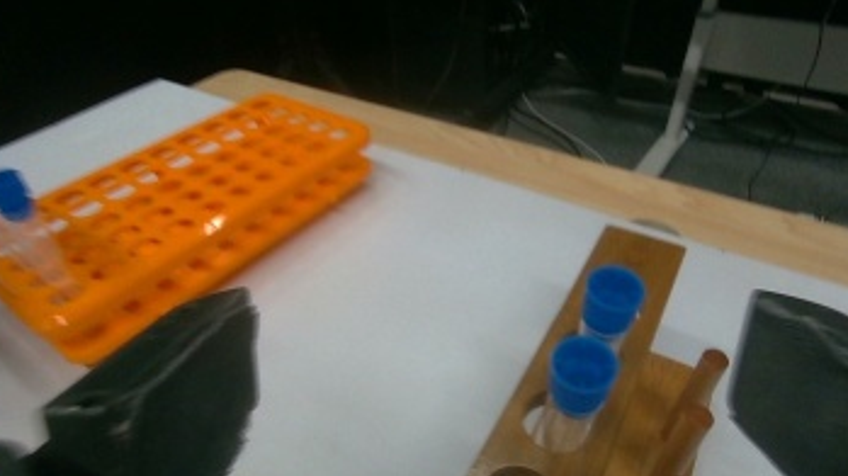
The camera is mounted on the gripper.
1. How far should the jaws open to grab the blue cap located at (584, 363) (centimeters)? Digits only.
1.5
